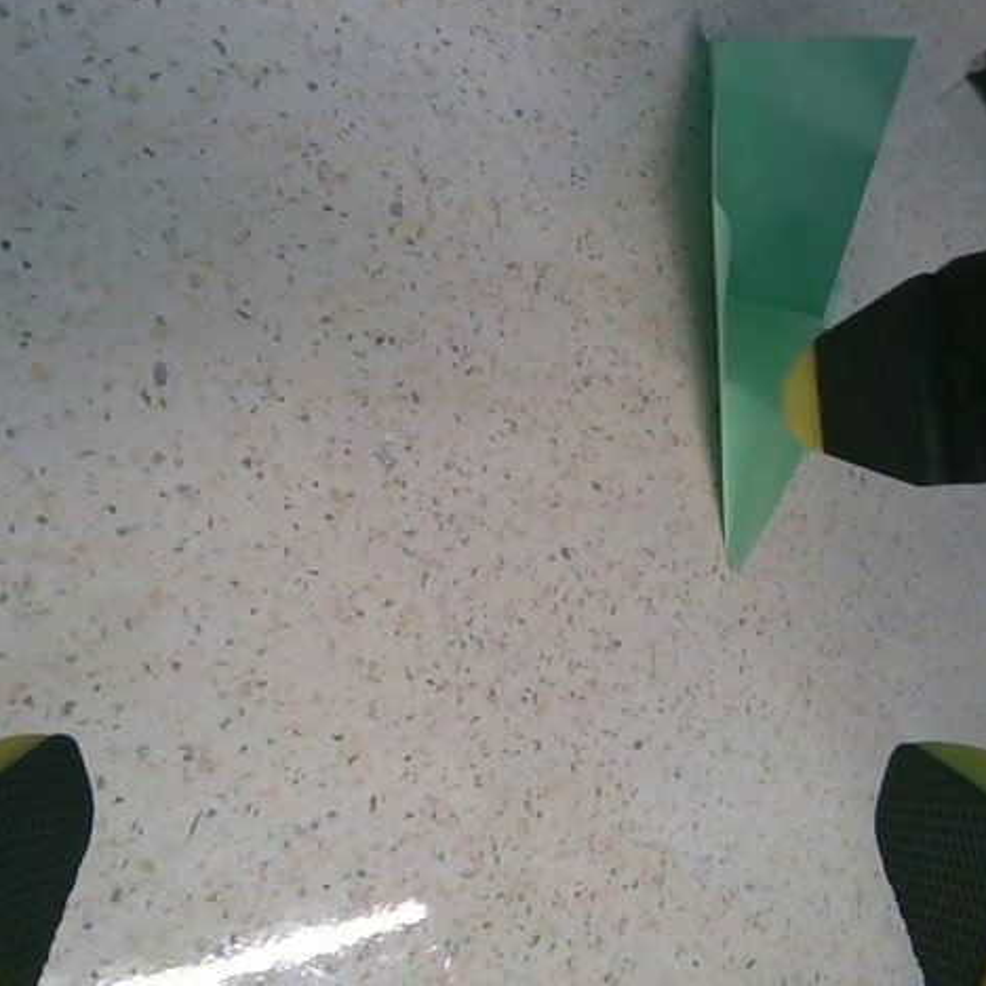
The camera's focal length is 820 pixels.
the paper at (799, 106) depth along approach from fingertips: 28.6 centimetres
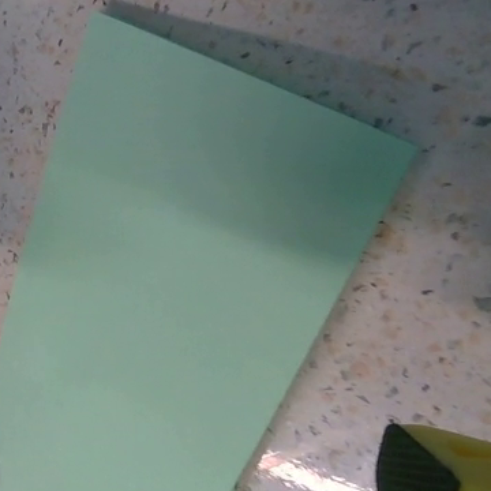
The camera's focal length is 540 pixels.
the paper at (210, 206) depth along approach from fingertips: 6.9 centimetres
